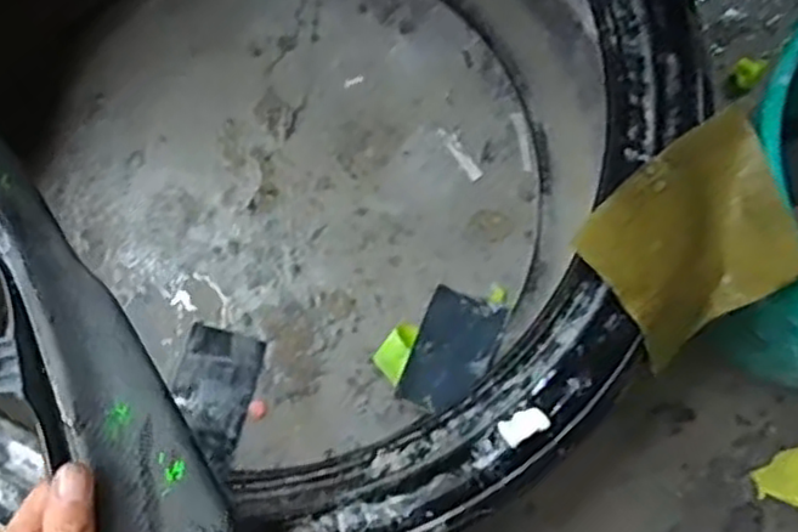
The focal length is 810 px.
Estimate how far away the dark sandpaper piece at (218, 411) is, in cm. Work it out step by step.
Edges: (263, 341), (219, 480)
Actual size ≈ 13.1 cm
Size in the image = sqrt((263 - 219)^2 + (480 - 341)^2) = 146 px
Depth = focal length * actual size / size in the image = 810 * 13.1 / 146 = 72.7 cm
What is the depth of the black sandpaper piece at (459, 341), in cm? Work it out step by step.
Edges: (474, 297), (430, 411)
Actual size ≈ 10.8 cm
Size in the image = sqrt((474 - 430)^2 + (411 - 297)^2) = 122 px
Depth = focal length * actual size / size in the image = 810 * 10.8 / 122 = 71.7 cm
